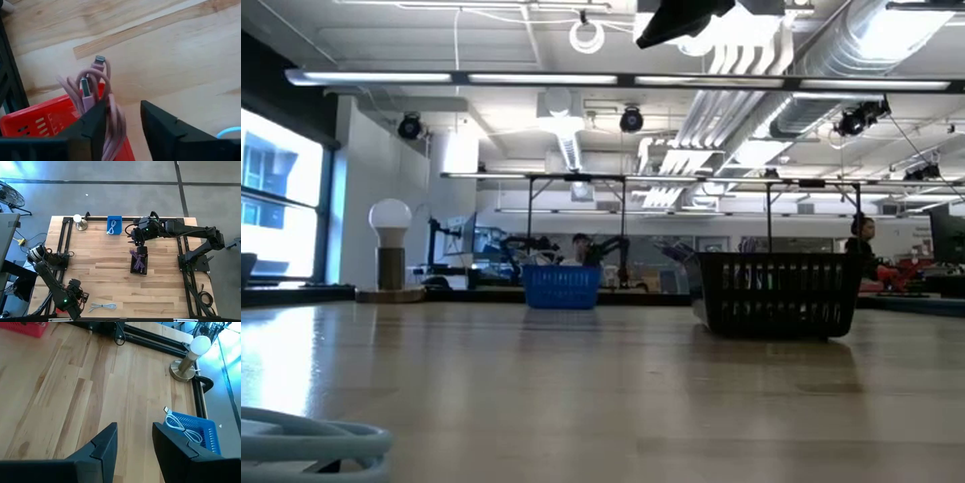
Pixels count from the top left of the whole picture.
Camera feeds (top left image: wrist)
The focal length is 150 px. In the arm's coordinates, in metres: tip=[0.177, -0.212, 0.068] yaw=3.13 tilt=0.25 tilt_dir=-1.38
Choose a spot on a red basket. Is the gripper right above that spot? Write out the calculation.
Red basket: at (41, 120)
Going straight down, the gripper lands at: (121, 88)
Offset right in the image ≈ -0.098 m
Offset up in the image ≈ -0.036 m
Image right, in the arm's axes = (cos(yaw), sin(yaw)) = (cos(3.13), sin(3.13)) = (-1.000, 0.012)
Image up, in the arm's axes = (-sin(yaw), cos(yaw)) = (-0.012, -1.000)
Move = offset right × image right + offset up × image up = -0.098 × (-1.000, 0.012) + (-0.036) × (-0.012, -1.000) = (0.098, 0.035) m
New position = tip + move = (0.177, -0.212) + (0.098, 0.035) = (0.275, -0.177) m
Distance to move = √(0.098² + 0.035²) = 0.104 m
Lined up (within 0.02 m)? 0.104 ≥ 0.02, so no
